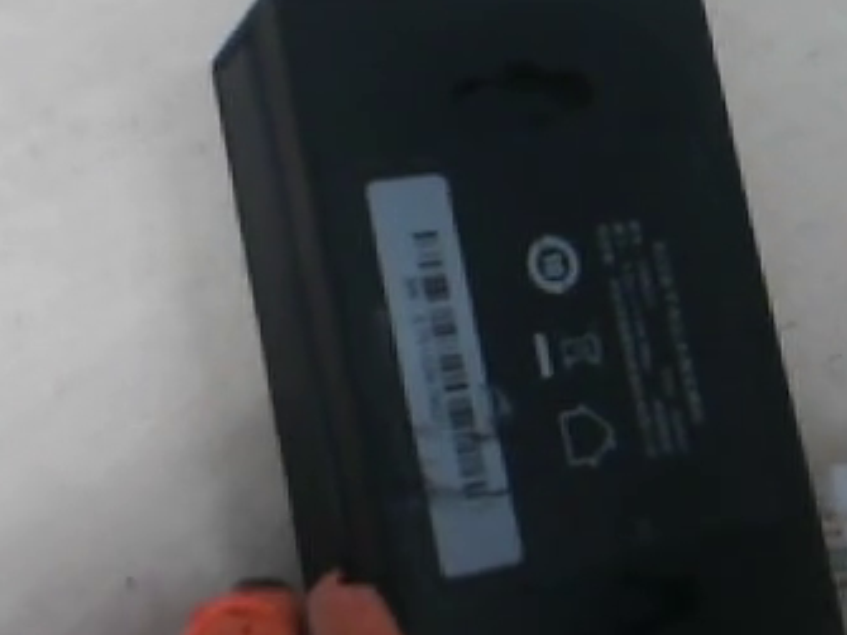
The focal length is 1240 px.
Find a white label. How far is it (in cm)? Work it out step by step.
Pixel: (415, 236)
Edge pixels: (404, 178), (483, 570)
Size in pixels = √((483 - 404)² + (570 - 178)²) = 400 px
True size ≈ 3.9 cm
Distance = focal length × true size / size in pixels = 1240 × 3.9 / 400 = 12.1 cm
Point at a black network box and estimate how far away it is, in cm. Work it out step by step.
Pixel: (534, 413)
Edge pixels: (276, 411), (767, 300)
Size in pixels = √((767 - 276)² + (411 - 300)²) = 503 px
True size ≈ 5.5 cm
Distance = focal length × true size / size in pixels = 1240 × 5.5 / 503 = 13.6 cm
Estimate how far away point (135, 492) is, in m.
0.136
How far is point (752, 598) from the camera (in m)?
0.130
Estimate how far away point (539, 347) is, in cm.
12.6
